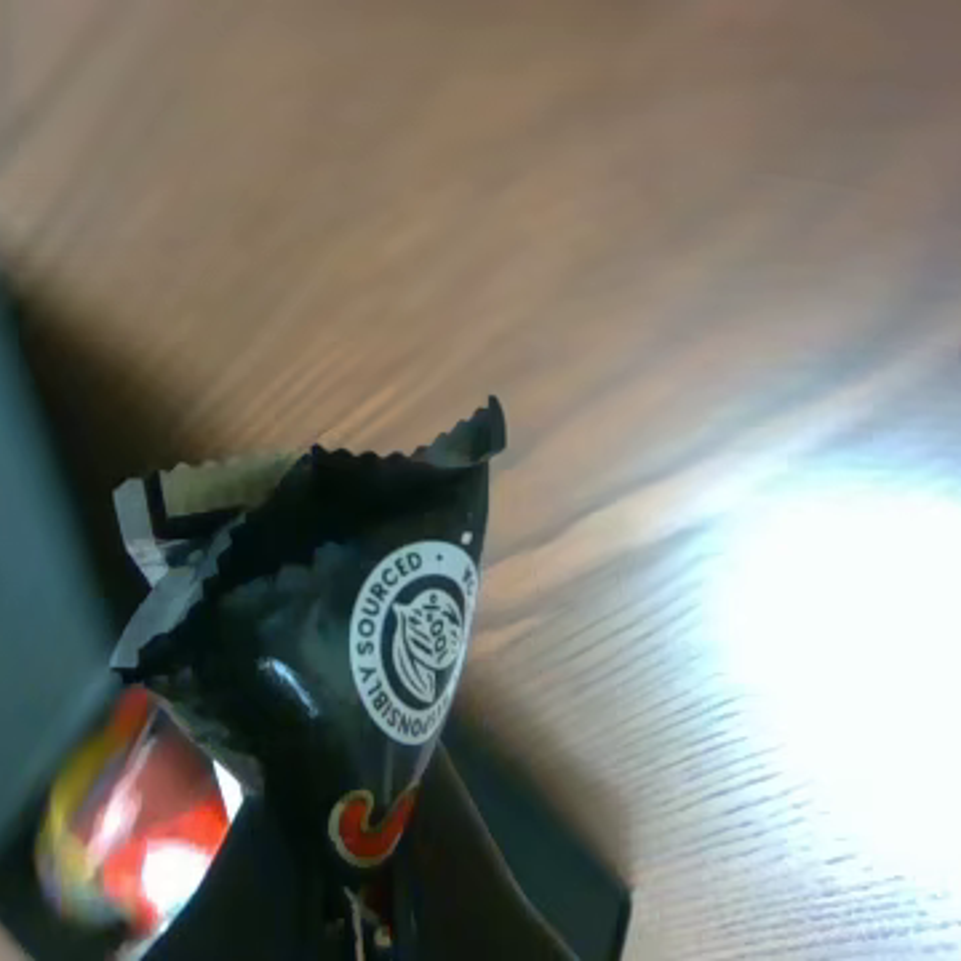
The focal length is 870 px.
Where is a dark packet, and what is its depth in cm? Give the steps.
Position in the image: (297, 631)
Opposite edges: (152, 598), (465, 652)
Apparent span = √((465 − 152)² + (652 − 598)²) = 318 px
Real span ≈ 2.9 cm
Depth = focal length × real span ÷ apparent span = 870 × 2.9 ÷ 318 = 7.9 cm
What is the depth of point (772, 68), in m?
0.185
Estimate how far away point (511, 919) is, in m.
0.057
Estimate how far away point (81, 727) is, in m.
0.266
